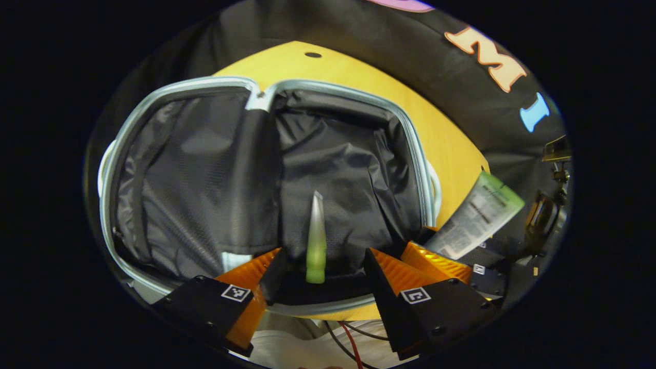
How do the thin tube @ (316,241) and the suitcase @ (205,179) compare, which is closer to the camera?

the suitcase

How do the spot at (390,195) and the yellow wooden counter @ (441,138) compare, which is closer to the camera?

the spot at (390,195)

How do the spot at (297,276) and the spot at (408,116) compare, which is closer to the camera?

the spot at (297,276)

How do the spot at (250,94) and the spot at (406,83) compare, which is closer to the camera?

the spot at (250,94)

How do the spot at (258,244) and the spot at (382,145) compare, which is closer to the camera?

the spot at (258,244)

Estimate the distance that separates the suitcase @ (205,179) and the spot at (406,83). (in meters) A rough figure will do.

around 0.67m

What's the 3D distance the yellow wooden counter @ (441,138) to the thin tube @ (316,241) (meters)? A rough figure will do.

around 0.51m

